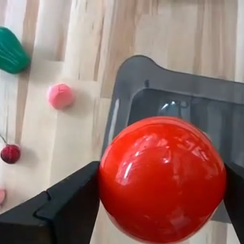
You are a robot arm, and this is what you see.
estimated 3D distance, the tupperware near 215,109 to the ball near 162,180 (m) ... 0.232
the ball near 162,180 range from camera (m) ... 0.087
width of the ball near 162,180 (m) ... 0.052
